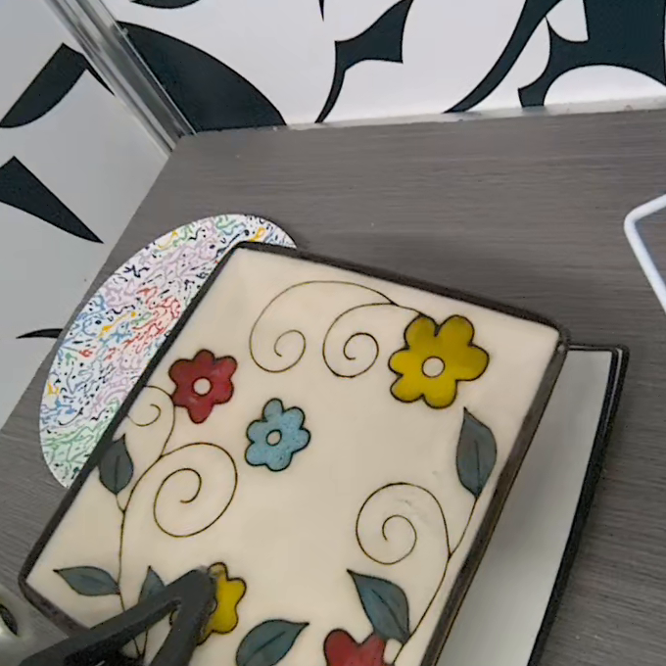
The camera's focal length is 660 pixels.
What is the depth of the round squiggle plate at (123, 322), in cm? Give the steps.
Physical size ≈ 23.9 cm
Edge pixels: (40, 434), (243, 215)
Apparent size = sqrt((243 - 40)^2 + (434 - 215)^2) = 299 px
Depth = focal length * physical size / apparent size = 660 * 23.9 / 299 = 52.8 cm
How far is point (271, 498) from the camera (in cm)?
31.5
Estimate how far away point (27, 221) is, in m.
0.644
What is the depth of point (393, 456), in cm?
30.5
